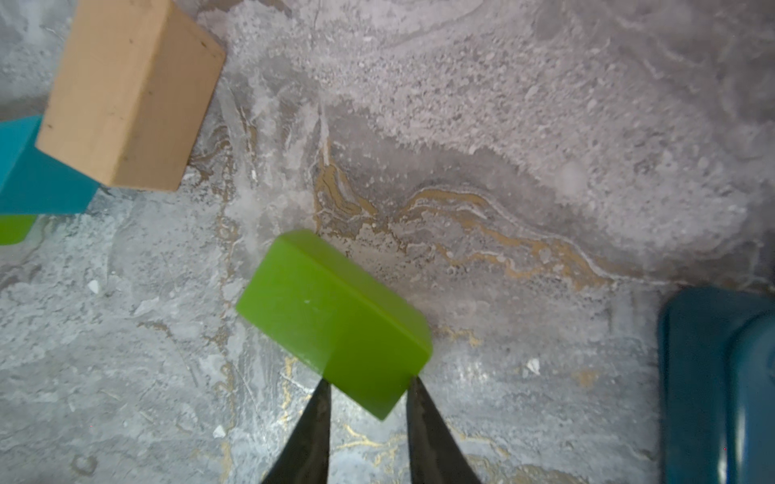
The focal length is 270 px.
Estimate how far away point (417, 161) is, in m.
0.109
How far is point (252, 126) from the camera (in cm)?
11.3
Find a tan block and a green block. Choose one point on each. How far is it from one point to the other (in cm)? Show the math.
Tan block: at (141, 64), depth ≈ 8.6 cm
Green block: at (311, 299), depth ≈ 8.6 cm
Difference in the image plane ≈ 8.8 cm
Depth difference = 8.6 - 8.6 = 0.0 cm
Distance = sqrt(difference in the image plane^2 + depth difference^2) = sqrt(8.8^2 + 0.0^2) = 8.8 cm
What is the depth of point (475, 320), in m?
0.112
